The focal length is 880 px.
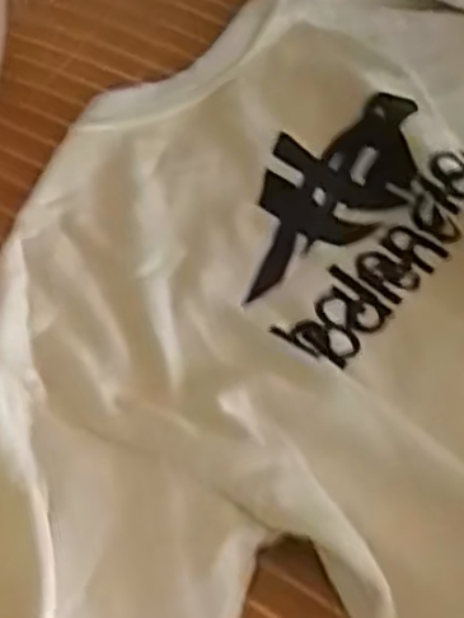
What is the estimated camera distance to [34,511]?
0.457 m

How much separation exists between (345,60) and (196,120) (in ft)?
0.434

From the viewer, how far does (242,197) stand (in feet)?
1.911

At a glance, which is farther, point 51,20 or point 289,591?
point 51,20

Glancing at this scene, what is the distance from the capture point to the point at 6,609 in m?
0.424

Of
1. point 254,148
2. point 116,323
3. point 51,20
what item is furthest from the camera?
point 51,20

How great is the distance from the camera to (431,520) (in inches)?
19.00

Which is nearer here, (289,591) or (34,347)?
(289,591)

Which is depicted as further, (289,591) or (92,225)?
(92,225)

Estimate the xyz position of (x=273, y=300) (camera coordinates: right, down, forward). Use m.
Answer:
(0.026, -0.006, 0.554)

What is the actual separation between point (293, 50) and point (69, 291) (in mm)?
258

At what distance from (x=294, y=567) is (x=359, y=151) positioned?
27.4cm

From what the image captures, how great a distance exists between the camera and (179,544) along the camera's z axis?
0.459 m

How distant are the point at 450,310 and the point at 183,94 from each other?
0.803 ft

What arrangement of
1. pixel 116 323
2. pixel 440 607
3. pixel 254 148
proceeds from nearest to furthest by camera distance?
pixel 440 607, pixel 116 323, pixel 254 148

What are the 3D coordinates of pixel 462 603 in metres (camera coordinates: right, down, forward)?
(0.115, 0.144, 0.465)

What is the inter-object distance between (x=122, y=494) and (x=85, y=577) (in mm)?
43

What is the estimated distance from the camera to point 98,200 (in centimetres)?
58.3

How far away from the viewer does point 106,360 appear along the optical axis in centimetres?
53.2

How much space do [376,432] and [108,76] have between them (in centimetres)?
33.3

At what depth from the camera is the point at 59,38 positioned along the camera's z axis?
67.6 centimetres

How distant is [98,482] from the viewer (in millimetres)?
480

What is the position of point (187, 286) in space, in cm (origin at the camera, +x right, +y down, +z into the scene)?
(-2.8, -1.5, 55.1)
